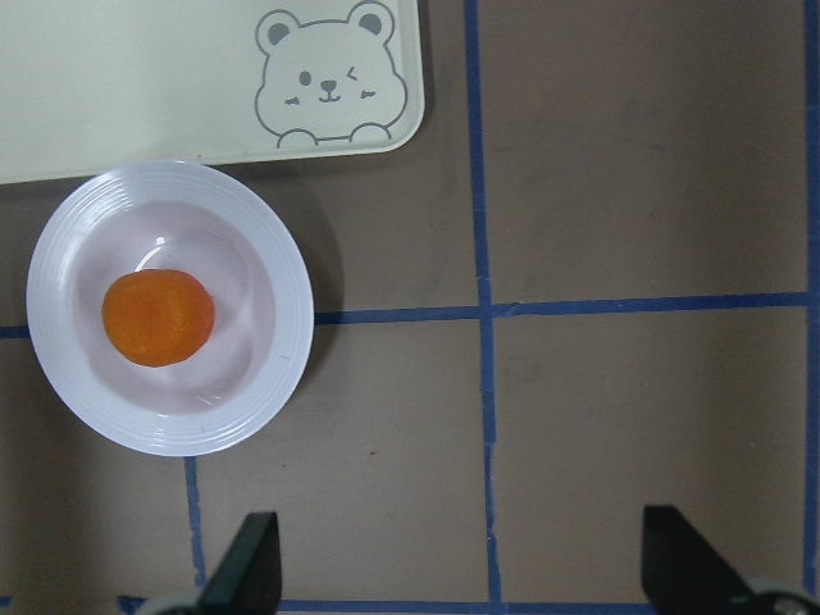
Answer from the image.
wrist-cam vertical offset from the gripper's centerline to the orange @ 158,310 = Up: 0.028 meters
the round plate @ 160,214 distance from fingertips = 0.376 meters
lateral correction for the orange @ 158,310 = Left: 0.186 meters
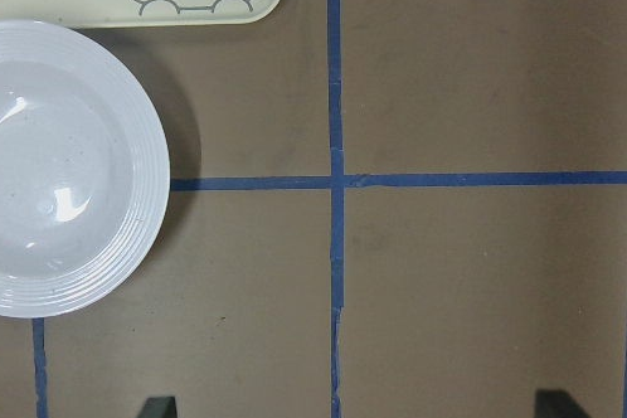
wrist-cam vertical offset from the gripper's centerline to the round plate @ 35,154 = Up: 0.056 meters
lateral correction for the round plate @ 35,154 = Left: 0.229 meters
